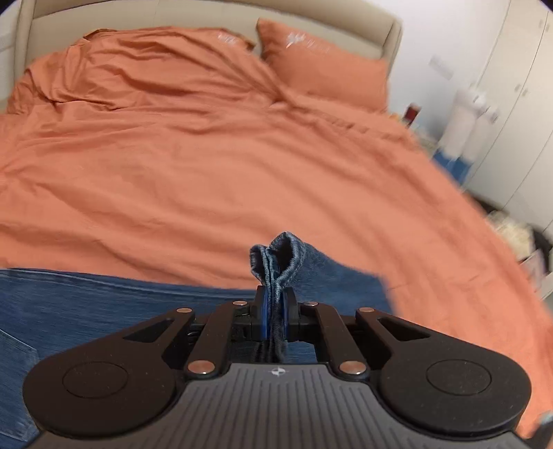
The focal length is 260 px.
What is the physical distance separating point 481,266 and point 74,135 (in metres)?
1.01

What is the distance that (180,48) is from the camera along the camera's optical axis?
2.008ft

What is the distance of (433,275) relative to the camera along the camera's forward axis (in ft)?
1.36

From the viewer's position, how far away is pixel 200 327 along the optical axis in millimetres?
86

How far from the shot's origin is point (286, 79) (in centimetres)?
87.1

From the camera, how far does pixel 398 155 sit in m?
0.75

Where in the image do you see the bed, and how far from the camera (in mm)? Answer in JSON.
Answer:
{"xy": [207, 165], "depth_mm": 455}

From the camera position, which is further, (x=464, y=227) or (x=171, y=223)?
(x=464, y=227)

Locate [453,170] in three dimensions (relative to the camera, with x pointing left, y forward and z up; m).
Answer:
(-1.353, 1.574, 0.458)

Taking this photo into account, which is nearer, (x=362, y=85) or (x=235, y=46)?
(x=235, y=46)

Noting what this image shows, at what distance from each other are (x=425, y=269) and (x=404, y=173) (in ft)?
1.07

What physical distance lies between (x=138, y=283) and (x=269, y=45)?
102.6 centimetres

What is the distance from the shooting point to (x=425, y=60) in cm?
125.3

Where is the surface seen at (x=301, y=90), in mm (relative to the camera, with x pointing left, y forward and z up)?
(-98, 884, 545)

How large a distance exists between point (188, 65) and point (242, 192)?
544 mm

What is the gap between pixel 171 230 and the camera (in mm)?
333

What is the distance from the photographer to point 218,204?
0.39 meters

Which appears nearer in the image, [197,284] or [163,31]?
[197,284]
